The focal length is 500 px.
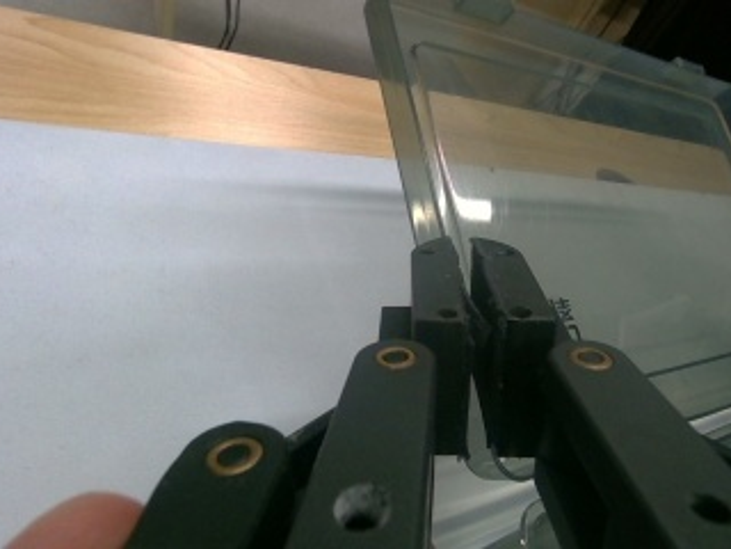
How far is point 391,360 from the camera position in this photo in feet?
0.25

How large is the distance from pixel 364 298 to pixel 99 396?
0.253ft

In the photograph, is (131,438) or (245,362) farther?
(245,362)

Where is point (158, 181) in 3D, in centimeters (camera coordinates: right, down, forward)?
(-6.5, -2.9, 16.3)

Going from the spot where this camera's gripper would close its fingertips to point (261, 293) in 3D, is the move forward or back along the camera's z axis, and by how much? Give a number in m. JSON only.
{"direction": "forward", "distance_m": 0.038}

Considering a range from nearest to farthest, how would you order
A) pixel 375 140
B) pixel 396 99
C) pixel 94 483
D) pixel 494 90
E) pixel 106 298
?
pixel 94 483, pixel 106 298, pixel 396 99, pixel 494 90, pixel 375 140

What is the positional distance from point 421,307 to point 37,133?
0.458 ft

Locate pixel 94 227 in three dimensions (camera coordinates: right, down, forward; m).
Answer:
(-0.075, -0.013, 0.144)

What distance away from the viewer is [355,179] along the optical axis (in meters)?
0.20

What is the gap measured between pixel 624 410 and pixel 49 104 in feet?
0.72

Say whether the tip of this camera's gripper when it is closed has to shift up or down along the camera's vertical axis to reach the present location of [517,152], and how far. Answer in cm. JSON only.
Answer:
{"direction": "up", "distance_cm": 5.0}

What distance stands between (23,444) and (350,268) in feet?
0.32

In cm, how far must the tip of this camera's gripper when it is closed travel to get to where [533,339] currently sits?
3.4

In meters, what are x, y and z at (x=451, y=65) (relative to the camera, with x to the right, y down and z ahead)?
(0.030, -0.074, 0.172)

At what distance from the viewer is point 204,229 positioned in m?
0.16

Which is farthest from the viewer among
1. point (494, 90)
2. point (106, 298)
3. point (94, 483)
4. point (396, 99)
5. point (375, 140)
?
point (375, 140)

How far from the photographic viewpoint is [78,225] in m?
0.14

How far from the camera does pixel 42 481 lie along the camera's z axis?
0.338ft

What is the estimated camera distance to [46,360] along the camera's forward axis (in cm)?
11.8

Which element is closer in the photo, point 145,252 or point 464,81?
point 145,252

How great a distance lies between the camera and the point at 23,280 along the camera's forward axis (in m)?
0.13

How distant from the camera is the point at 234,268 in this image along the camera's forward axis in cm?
15.1

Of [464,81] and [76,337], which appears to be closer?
[76,337]

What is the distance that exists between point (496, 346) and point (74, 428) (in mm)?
91

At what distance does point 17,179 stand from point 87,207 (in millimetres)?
19

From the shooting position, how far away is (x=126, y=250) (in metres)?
0.14

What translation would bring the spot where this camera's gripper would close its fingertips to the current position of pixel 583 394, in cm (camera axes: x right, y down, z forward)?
(0.8, 1.0, -4.8)
